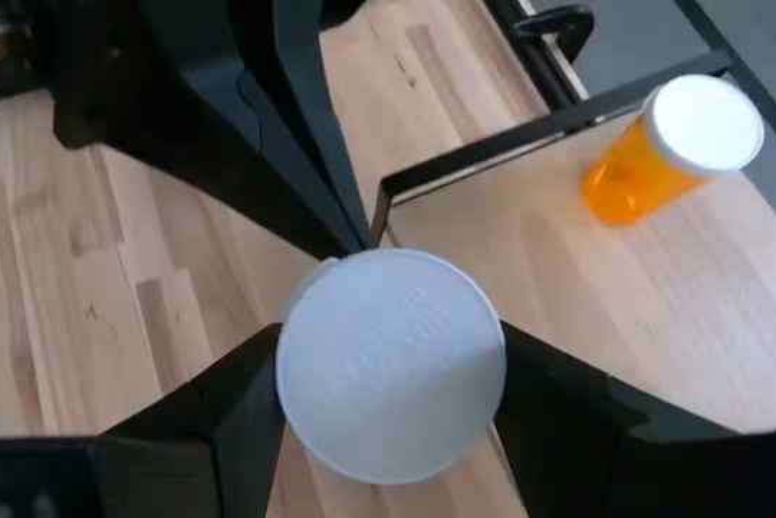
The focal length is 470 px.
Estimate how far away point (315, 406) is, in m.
0.085
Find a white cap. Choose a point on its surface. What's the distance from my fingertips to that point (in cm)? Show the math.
Where the fingertips would meet: pixel (390, 337), depth ~ 10.9 cm
White cap: pixel (704, 124), depth ~ 18.1 cm
Ahead = object depth - fingertip depth = 18.1 - 10.9 = 7.2 cm
Right of the fingertips ~ 13.1 cm
Down from the fingertips ~ -7.1 cm
Distance = sqrt(ahead**2 + right**2 + down**2) = sqrt(7.2**2 + 13.1**2 + (-7.1)**2) = 16.5 cm
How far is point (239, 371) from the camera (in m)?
0.076
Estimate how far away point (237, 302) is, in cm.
37.3
